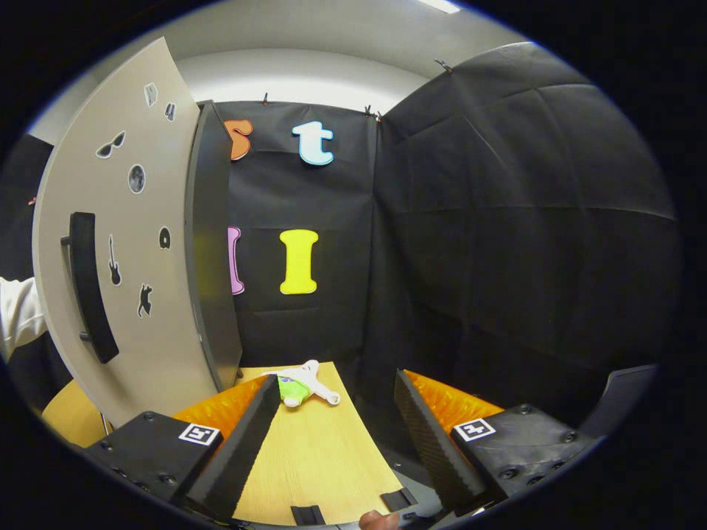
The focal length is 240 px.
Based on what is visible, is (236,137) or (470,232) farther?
(236,137)

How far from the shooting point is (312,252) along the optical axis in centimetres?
43.2

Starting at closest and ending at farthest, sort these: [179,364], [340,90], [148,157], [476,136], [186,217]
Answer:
[148,157] < [179,364] < [186,217] < [476,136] < [340,90]

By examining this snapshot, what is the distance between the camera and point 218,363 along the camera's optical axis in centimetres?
19.3

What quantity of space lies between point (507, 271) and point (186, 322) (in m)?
0.31

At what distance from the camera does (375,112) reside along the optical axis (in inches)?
18.44

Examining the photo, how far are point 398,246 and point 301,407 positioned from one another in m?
0.32

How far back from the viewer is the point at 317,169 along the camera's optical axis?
42.0 cm

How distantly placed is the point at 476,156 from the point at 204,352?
39.2cm

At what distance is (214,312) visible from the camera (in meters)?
0.21

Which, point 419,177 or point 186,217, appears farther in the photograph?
point 419,177

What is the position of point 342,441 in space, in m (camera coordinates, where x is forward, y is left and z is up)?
(0.192, 0.007, -0.218)

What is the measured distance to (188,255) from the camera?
16.6cm

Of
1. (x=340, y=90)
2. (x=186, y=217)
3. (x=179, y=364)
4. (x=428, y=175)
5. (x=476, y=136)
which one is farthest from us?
(x=340, y=90)

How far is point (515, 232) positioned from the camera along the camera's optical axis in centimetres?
21.0

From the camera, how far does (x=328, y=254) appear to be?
0.44 metres

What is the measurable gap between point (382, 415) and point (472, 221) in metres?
0.46

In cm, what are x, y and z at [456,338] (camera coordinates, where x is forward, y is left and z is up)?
(28.6, -14.2, -11.0)

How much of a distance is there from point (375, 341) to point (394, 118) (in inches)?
20.76

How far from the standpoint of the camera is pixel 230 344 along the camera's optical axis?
0.25 m

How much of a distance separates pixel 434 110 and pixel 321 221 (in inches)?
12.24

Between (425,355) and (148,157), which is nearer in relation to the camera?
(148,157)

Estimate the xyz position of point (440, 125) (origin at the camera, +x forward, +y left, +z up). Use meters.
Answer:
(0.290, -0.140, 0.243)
